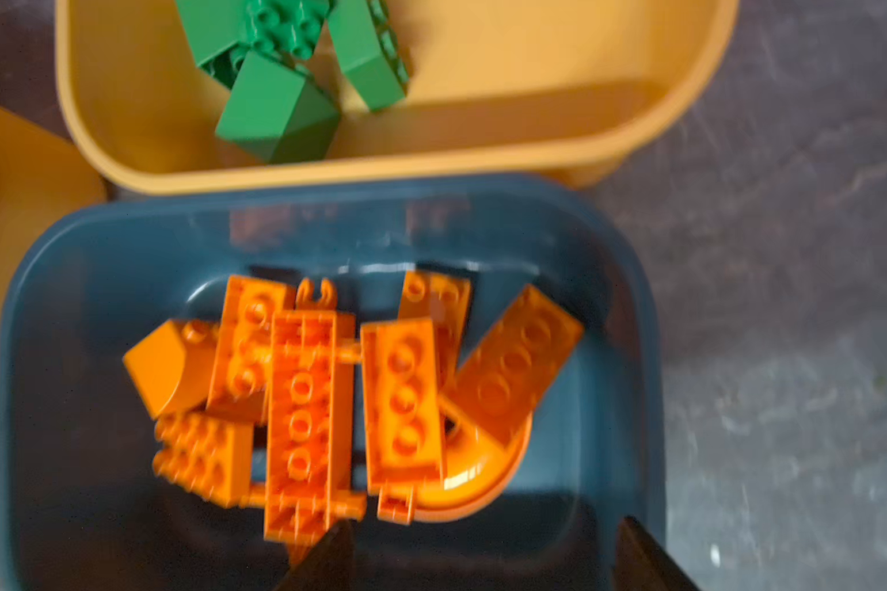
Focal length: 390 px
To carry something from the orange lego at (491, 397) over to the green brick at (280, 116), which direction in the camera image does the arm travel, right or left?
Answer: left
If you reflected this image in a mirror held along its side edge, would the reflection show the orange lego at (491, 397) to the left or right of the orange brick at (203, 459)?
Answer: left
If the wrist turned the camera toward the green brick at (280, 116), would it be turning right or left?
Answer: left
